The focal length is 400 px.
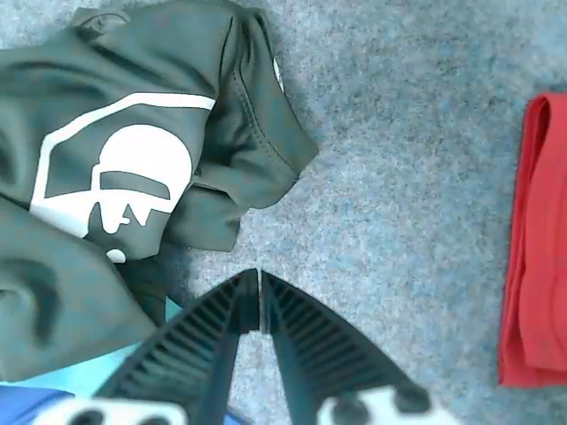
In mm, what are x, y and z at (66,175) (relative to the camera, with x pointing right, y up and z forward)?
(-83, 15, 155)

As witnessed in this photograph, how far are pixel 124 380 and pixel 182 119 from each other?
0.11 metres

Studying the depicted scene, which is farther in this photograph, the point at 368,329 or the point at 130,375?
the point at 368,329

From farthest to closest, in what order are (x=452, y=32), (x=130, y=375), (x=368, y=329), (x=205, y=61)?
(x=368, y=329) > (x=452, y=32) > (x=205, y=61) > (x=130, y=375)

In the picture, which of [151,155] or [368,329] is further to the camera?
[368,329]

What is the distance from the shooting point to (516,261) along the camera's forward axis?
7.71 inches

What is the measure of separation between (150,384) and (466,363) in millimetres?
184

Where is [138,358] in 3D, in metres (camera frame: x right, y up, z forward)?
(-0.032, -0.032, 0.089)

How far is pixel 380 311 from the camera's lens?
0.21 m

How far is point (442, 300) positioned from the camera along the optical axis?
205mm

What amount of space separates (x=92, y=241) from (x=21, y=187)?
0.03 metres

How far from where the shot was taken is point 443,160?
0.633ft

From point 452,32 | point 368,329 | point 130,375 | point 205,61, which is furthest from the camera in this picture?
point 368,329

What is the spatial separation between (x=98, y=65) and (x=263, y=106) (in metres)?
0.07

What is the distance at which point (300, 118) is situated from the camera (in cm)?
19.4

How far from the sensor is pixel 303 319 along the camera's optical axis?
0.351 feet

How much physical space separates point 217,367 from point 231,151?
0.379ft

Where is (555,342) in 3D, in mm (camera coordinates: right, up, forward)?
(132, -62, 192)

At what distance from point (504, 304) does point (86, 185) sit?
0.20 metres

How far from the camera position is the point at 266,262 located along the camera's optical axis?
0.21m

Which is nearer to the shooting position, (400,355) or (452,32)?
(452,32)

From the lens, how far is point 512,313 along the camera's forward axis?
0.20 metres

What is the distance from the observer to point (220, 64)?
6.49 inches
